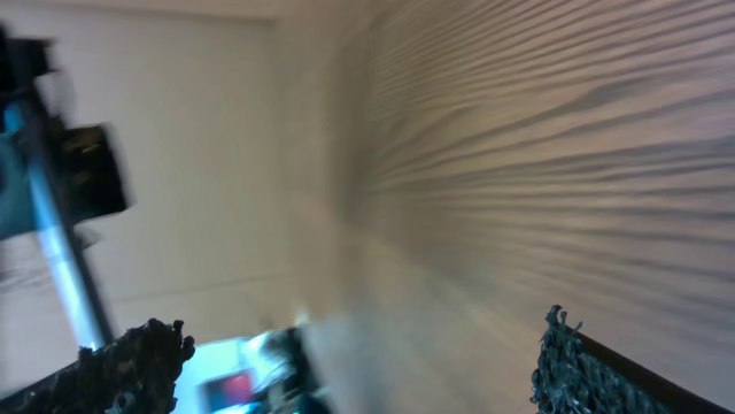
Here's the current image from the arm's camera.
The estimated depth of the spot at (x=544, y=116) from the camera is 17.0 cm.
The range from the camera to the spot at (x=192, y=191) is 83.2 cm.
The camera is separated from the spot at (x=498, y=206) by 20.5 cm.
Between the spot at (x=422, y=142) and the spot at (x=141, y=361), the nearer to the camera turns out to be the spot at (x=141, y=361).
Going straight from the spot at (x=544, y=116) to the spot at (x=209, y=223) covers 81.7 cm.
